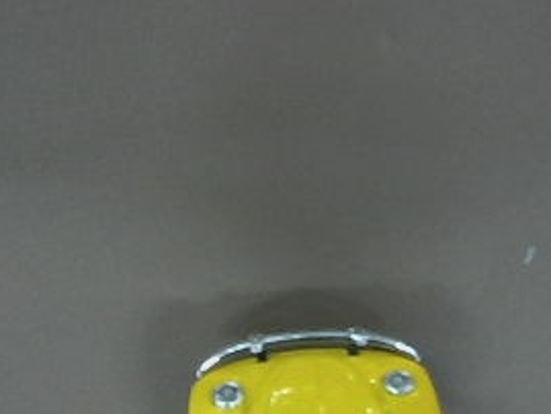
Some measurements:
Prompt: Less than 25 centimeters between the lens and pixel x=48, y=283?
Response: yep

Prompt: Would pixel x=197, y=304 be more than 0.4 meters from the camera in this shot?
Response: nope

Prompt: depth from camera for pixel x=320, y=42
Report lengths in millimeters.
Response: It's roughly 186 millimeters from the lens.

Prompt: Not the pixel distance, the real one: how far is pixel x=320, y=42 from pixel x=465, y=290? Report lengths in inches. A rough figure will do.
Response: Estimated: 2 inches.

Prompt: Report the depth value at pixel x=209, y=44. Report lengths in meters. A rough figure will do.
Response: Estimated at 0.19 meters.

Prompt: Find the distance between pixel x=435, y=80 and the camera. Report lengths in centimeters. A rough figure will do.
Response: 19 centimeters.

